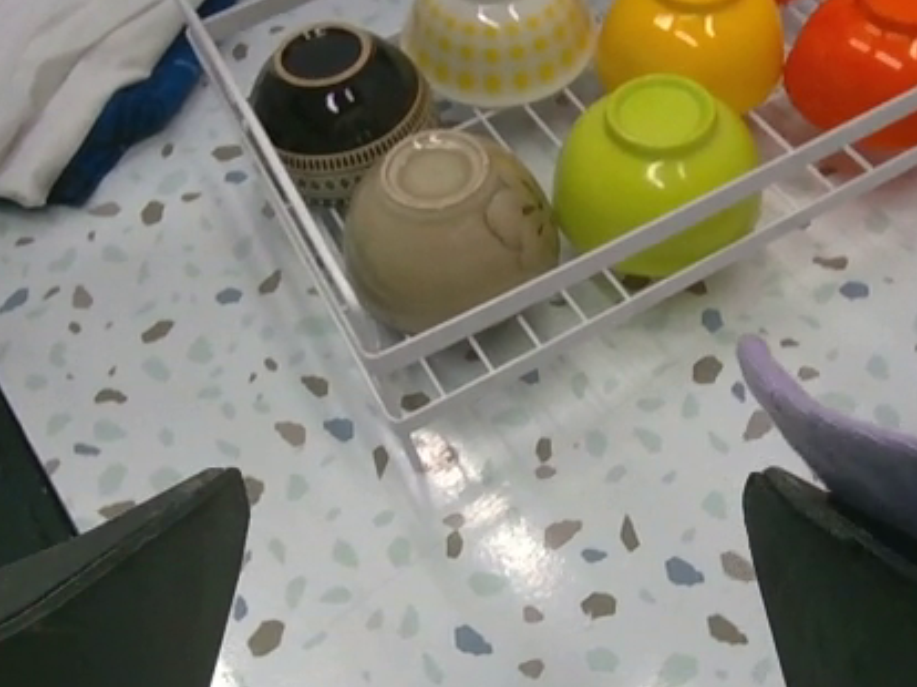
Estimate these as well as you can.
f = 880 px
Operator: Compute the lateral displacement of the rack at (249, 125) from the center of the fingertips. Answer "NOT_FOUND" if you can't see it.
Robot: 126 millimeters left, approximately.
